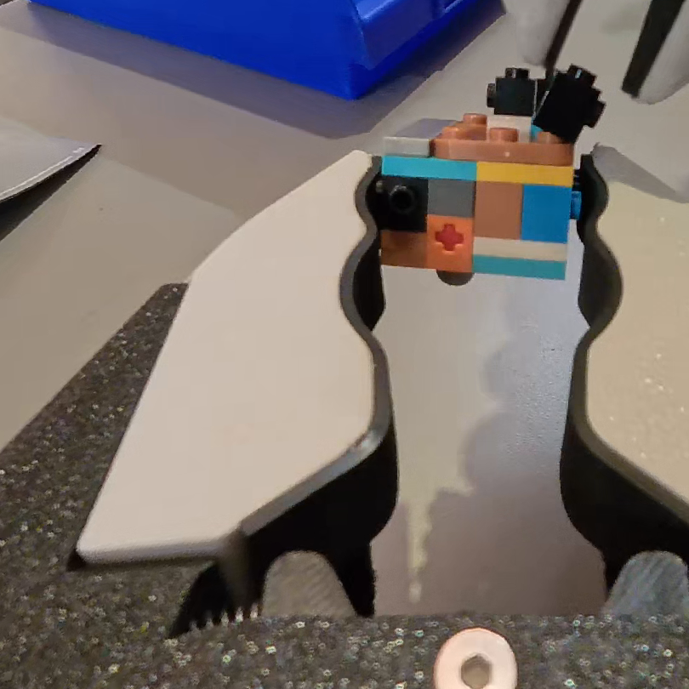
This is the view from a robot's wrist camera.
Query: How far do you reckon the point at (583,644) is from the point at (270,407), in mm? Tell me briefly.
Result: They're about 40 millimeters apart.
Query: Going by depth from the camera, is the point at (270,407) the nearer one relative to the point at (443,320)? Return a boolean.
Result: true
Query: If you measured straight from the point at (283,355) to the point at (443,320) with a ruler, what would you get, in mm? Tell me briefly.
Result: roughly 165 millimeters
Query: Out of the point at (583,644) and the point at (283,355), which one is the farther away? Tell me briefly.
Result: The point at (283,355) is deeper.
